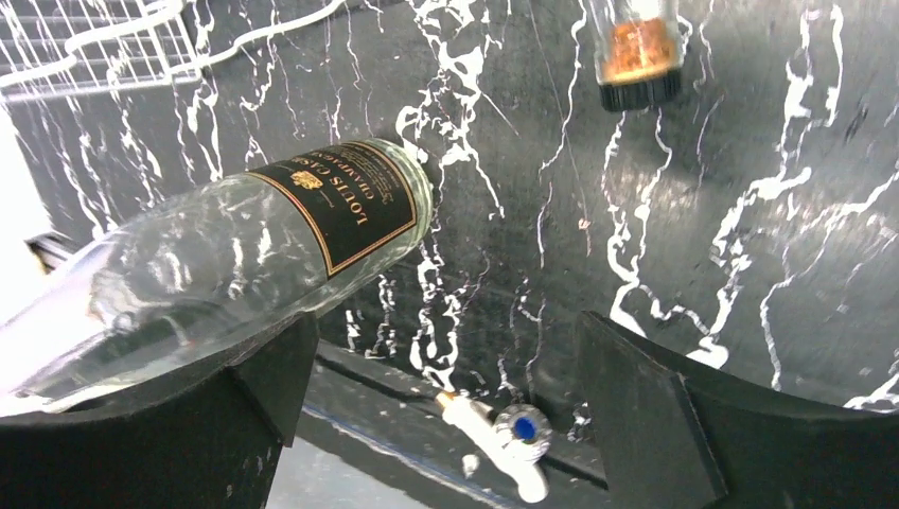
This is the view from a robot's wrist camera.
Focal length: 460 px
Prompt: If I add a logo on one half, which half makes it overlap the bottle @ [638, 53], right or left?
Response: right

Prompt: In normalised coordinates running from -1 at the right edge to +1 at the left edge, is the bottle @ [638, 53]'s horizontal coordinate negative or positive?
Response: negative

